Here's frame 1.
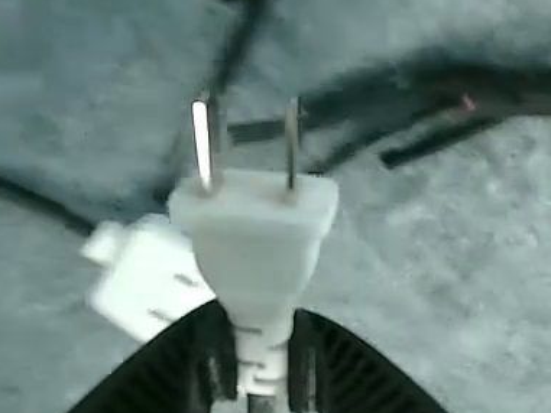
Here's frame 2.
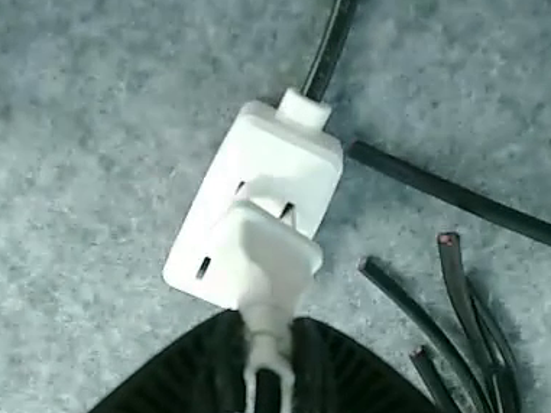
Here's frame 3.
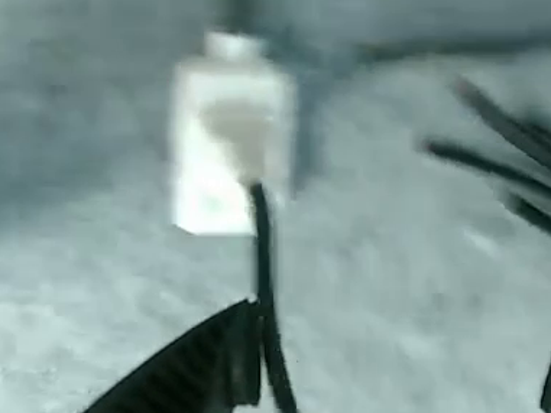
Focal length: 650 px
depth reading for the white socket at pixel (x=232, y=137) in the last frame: 0.188 m
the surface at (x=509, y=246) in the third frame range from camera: 0.207 m
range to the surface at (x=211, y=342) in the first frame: 0.115 m
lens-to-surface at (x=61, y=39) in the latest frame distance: 0.191 m
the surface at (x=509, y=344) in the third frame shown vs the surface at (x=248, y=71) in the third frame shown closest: the surface at (x=248, y=71) in the third frame shown
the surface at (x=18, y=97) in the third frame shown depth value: 0.200 m
